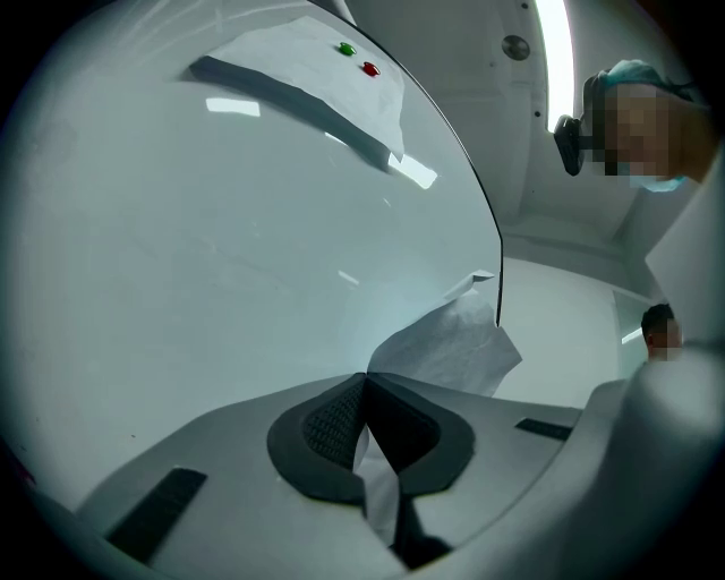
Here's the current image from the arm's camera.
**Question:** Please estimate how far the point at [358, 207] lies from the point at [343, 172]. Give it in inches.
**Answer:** 1.2 inches or so.

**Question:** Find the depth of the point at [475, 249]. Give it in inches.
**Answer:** About 11.0 inches from the camera.

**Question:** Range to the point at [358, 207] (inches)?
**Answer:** Its depth is about 4.7 inches.

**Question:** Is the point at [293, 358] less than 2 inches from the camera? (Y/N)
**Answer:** N

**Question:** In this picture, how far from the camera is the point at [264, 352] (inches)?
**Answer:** That's 3.1 inches.

